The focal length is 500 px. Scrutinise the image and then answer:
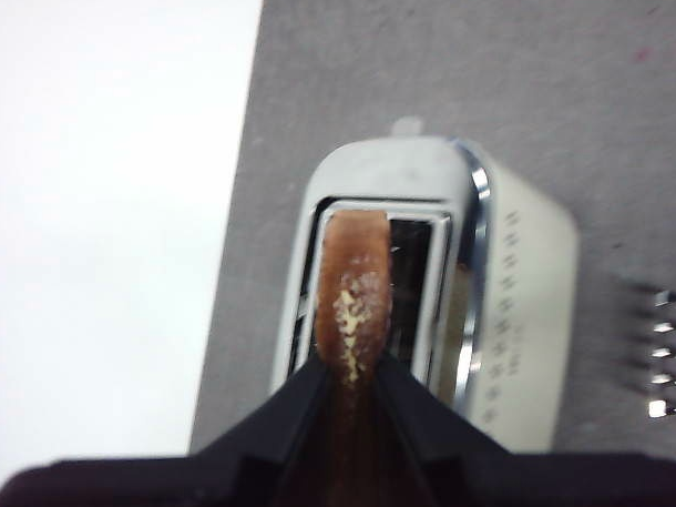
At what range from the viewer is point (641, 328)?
379 millimetres

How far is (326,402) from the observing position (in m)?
0.110

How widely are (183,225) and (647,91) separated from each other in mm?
557

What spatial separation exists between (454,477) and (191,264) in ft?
2.259

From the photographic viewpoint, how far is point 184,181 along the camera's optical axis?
69.7 centimetres

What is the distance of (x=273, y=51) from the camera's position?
0.740 meters

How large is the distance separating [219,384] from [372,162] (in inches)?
19.10

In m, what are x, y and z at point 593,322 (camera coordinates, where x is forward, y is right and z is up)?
(0.401, 0.206, -0.055)

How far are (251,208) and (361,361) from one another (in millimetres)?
627

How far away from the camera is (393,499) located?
97mm

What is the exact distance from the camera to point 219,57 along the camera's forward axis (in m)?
0.730

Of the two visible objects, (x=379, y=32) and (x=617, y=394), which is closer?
(x=617, y=394)

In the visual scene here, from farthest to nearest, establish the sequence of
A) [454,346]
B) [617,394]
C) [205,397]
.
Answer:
[205,397] → [617,394] → [454,346]

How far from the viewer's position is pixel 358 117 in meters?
0.609

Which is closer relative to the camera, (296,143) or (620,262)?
(620,262)

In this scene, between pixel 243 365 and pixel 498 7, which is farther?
pixel 243 365

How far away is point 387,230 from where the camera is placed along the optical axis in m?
0.123

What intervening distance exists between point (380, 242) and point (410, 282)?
0.197 m

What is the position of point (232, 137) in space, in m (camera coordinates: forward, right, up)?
(0.749, -0.156, 0.172)

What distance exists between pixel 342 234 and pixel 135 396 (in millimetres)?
633

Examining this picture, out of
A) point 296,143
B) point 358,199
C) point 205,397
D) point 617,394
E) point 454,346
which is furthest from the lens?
point 205,397

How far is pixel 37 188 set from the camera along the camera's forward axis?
56.1 cm

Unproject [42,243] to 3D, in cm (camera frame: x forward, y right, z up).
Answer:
(56.9, -32.6, 1.1)
